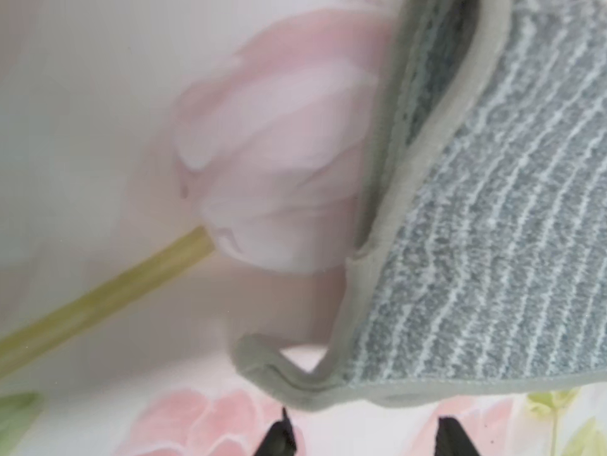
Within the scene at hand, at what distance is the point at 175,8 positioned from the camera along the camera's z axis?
0.092 metres

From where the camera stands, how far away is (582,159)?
0.105 metres

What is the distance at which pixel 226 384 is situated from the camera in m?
0.122

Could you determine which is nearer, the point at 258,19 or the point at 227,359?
the point at 258,19

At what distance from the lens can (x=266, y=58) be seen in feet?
0.326

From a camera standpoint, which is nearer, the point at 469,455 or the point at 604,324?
the point at 469,455

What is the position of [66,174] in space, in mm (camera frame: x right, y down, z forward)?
(-48, -11, 96)

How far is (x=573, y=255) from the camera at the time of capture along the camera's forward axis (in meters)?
0.118

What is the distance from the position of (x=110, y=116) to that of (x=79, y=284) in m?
0.035

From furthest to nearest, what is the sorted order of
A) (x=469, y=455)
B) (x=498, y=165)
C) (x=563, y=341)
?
(x=563, y=341) > (x=498, y=165) > (x=469, y=455)

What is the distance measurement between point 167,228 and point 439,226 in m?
0.065

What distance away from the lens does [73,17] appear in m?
0.088

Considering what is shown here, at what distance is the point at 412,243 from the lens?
10.5 cm

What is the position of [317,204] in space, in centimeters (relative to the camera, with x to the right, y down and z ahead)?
(0.4, -0.6, 11.3)

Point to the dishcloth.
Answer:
(586,225)

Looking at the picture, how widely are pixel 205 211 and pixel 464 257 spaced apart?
0.066 m

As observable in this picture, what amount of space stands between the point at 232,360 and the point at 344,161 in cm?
5.8

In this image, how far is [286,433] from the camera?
93 millimetres
